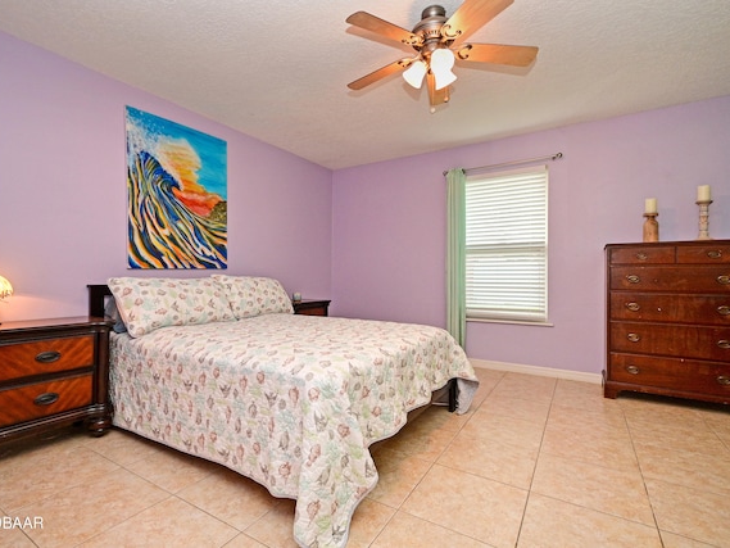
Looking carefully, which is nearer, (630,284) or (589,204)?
(630,284)

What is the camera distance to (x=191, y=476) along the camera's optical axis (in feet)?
5.83

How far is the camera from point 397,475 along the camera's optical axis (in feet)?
6.01

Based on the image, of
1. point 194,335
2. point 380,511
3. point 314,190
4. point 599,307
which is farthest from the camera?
point 314,190

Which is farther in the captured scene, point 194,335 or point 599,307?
point 599,307

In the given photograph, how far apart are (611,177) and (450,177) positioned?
1.47 metres

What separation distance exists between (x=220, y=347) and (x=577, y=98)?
10.8 ft

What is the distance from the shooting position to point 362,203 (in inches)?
186

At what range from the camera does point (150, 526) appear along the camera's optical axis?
1407 mm

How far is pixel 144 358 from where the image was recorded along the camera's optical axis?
2056 millimetres

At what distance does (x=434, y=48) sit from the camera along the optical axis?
6.18ft

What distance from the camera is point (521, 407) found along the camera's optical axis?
9.18 ft

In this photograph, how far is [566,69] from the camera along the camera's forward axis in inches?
101

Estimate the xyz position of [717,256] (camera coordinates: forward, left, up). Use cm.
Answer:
(269, -254, 13)

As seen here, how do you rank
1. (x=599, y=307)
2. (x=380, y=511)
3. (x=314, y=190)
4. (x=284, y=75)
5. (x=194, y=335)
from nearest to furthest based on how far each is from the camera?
(x=380, y=511) → (x=194, y=335) → (x=284, y=75) → (x=599, y=307) → (x=314, y=190)

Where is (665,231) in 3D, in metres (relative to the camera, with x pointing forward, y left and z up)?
(3.20, -2.59, 0.37)

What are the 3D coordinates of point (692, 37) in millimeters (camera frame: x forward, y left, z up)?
(2232, -1963, 1423)

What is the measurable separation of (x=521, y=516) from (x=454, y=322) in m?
2.52

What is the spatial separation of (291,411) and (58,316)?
1.99m

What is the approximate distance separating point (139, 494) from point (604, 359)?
3.79 metres

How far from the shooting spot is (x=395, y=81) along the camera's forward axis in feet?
8.83

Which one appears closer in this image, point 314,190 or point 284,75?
point 284,75

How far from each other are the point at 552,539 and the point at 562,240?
9.39 ft
